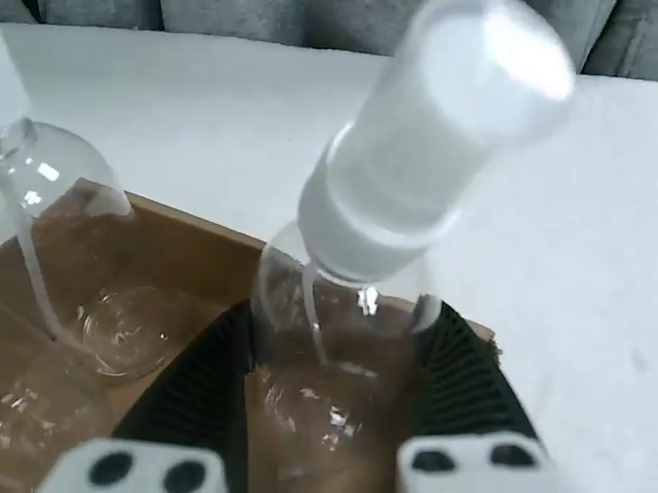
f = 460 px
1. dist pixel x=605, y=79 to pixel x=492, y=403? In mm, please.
roughly 273 mm
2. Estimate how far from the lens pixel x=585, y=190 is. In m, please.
0.236 m or so.
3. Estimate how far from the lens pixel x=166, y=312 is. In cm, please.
I'd say 18.2 cm.
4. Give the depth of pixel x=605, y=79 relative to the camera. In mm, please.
286 mm from the camera.
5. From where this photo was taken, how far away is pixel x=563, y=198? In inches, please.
Roughly 9.1 in from the viewpoint.
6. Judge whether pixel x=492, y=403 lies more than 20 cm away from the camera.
No
